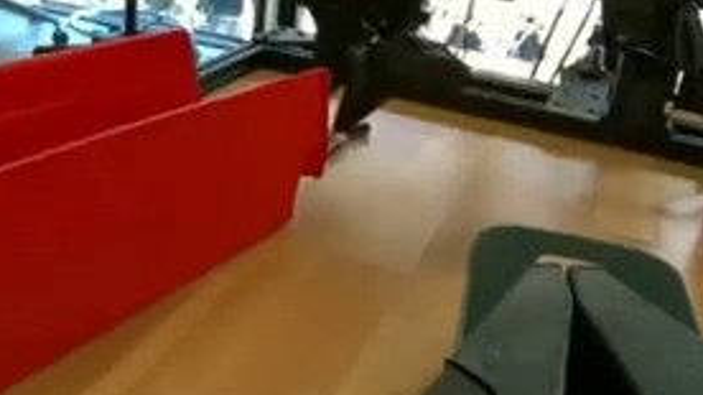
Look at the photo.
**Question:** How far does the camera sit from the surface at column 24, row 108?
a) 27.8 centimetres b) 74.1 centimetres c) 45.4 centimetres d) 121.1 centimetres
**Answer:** c)

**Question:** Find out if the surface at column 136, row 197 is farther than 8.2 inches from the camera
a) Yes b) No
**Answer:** a)

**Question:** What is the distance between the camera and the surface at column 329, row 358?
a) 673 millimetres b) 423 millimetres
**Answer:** b)

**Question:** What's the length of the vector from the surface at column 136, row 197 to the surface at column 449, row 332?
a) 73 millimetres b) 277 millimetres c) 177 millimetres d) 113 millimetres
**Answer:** c)

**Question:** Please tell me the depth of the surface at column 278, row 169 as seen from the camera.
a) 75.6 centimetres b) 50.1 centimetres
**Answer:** b)

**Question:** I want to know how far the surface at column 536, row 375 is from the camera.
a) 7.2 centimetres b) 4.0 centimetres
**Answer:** a)

